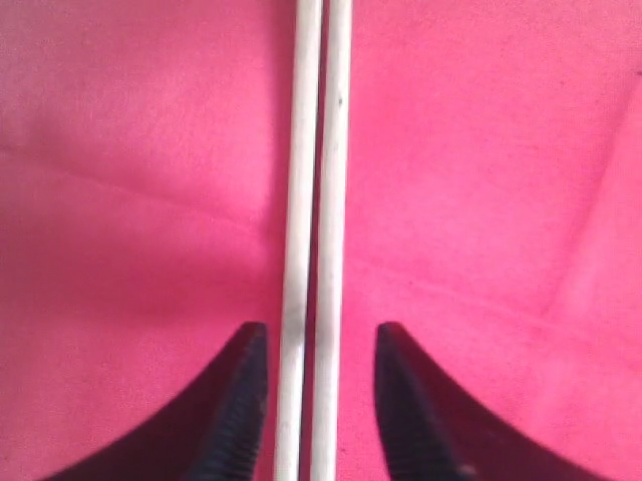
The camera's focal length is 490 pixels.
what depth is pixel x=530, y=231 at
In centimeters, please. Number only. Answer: 13.9
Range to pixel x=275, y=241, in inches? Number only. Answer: 5.5
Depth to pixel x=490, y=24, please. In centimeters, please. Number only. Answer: 13.7
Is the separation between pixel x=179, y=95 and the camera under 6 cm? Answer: No
